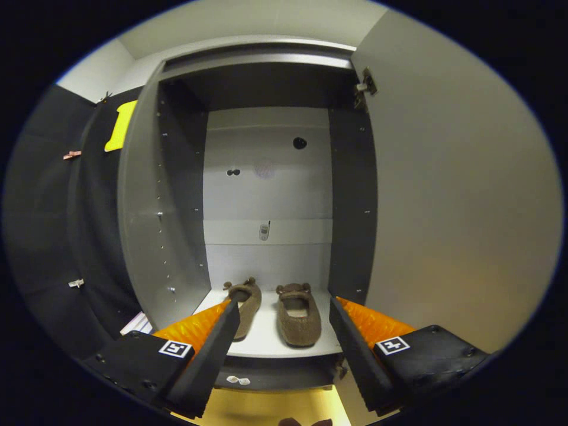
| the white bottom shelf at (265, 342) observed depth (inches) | 11 |
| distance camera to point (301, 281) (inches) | 20 |
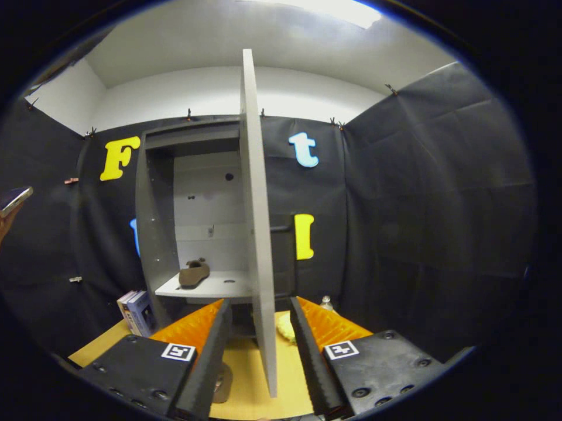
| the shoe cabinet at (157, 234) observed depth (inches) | 22 |
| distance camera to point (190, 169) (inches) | 31 |
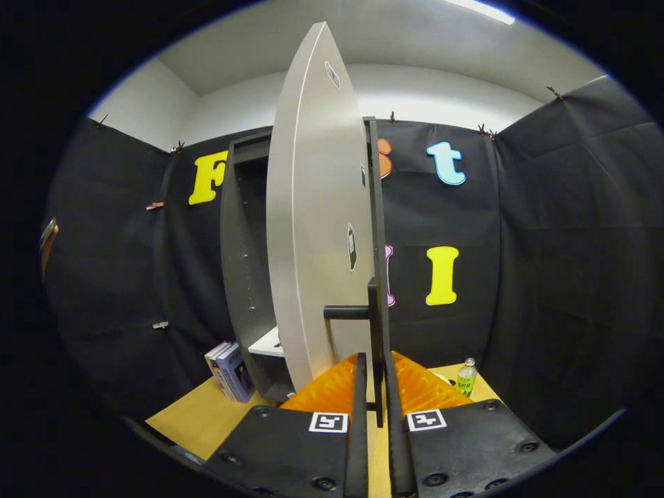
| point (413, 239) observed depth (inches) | 36 |
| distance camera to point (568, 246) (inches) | 18 |
